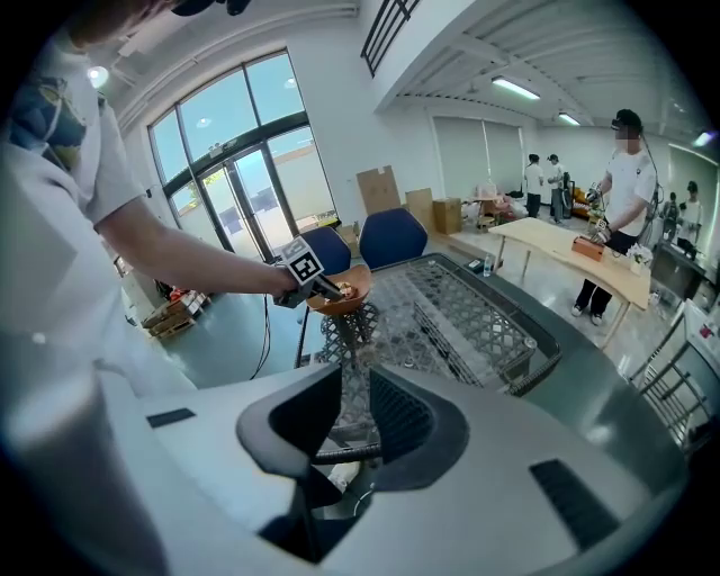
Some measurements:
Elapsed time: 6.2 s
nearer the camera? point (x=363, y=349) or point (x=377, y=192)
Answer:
point (x=363, y=349)
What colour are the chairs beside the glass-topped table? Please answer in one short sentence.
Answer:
The chairs are dark blue.
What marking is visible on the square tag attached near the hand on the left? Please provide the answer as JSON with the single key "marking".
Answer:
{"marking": "black and white fiducial pattern"}
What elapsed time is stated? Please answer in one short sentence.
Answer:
The stated elapsed time is 6.2 seconds.
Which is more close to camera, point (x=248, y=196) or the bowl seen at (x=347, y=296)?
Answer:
bowl seen at (x=347, y=296)
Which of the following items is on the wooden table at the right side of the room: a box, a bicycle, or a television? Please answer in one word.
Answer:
Box
